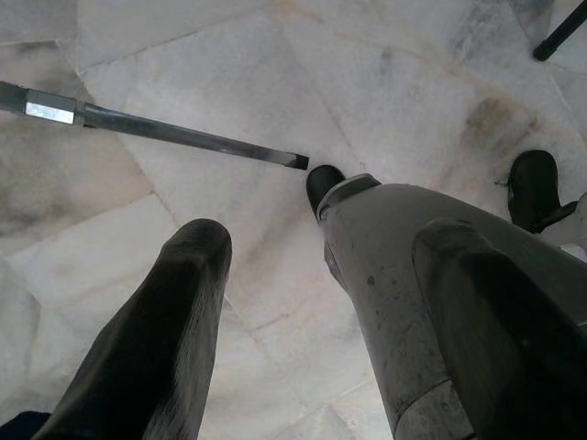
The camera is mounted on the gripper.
Estimate how far the spot at pixel (444, 286) lies from the marble floor near (229, 82) in the physical scene.
(A) 277.5cm
(B) 94.9cm
(C) 162.2cm
(D) 55.5cm
D
Estimate how far the spot at pixel (357, 71) lies from the spot at pixel (284, 208) in the physical scene.
(A) 16.4cm
(B) 24.0cm
(C) 35.1cm
B
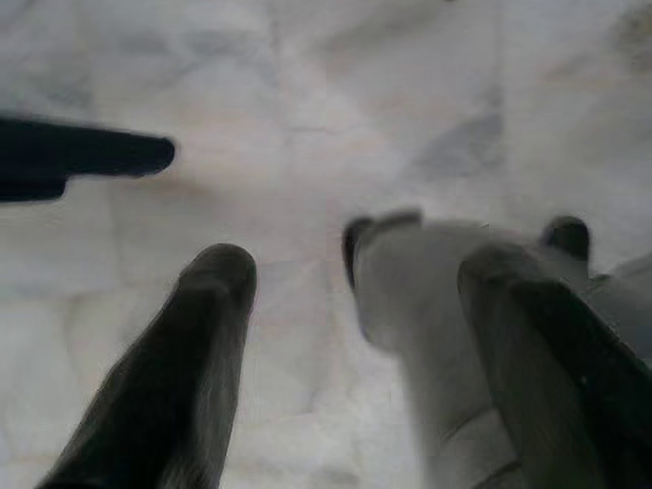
Estimate how far the spot at pixel (104, 288) lies from the spot at pixel (247, 153) in the physical scene.
(A) 60.7cm
(B) 22.0cm
(C) 43.3cm
(D) 30.8cm
D
Estimate how far the spot at pixel (554, 337) lies from the spot at pixel (305, 85) in the physical scene.
(A) 31.5cm
(B) 56.7cm
B
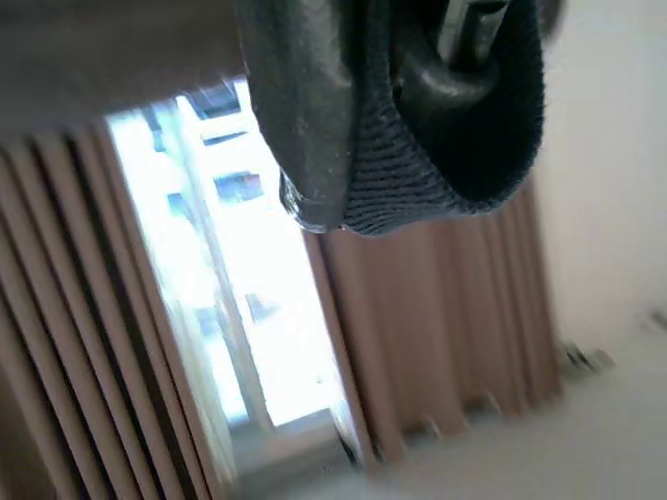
Estimate how far the spot at pixel (329, 119) lies from the spot at pixel (198, 393) in the physical scene.
(A) 216.5cm
(B) 126.6cm
B
Estimate how far the spot at pixel (118, 465) lies from the spot at pixel (106, 221) in the physical scene.
(A) 184.4cm
(B) 313.4cm
(C) 63.9cm
(D) 108.5cm
C
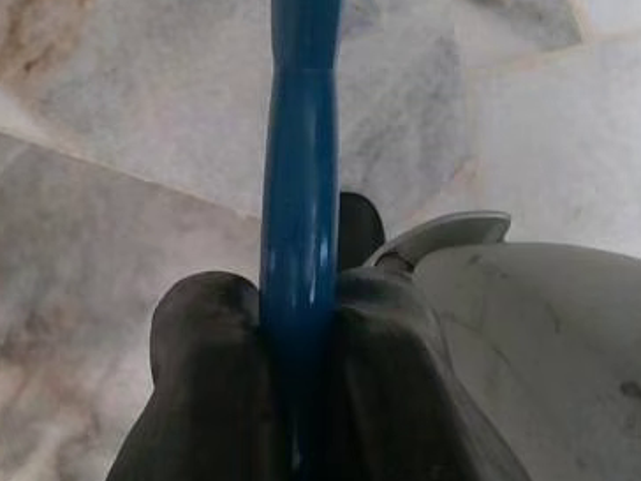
Estimate how far the spot at pixel (374, 164) lies from the spot at pixel (226, 251) in the physical scene.
(A) 5.4cm
(B) 3.2cm
(C) 8.9cm
(D) 14.8cm
D
Estimate how far the spot at pixel (356, 78) lies from the spot at pixel (206, 164) in the physical scene.
(A) 3.0cm
(B) 5.1cm
(C) 8.6cm
(D) 14.7cm
D
